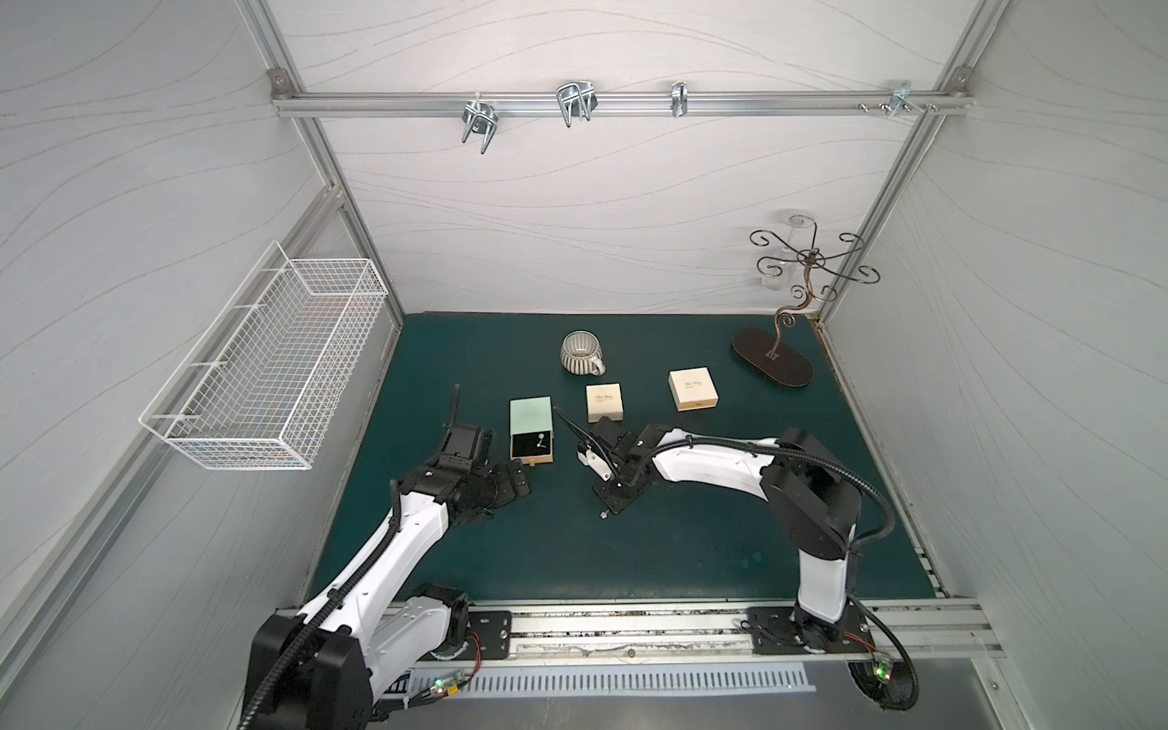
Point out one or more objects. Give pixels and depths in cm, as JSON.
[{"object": "grey ribbed ceramic cup", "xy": [578, 345], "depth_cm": 105.8}, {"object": "black metal jewelry stand", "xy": [760, 350], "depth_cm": 113.6}]
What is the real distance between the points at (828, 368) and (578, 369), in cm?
64.1
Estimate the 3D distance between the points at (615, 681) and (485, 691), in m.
0.21
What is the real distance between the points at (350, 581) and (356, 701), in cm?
10.1
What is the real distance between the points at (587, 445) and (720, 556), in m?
0.35
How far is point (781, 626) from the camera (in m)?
0.75
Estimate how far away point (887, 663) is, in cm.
72.5
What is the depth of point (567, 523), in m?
0.88
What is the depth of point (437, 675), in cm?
71.3
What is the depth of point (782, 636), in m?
0.74
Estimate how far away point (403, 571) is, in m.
0.50
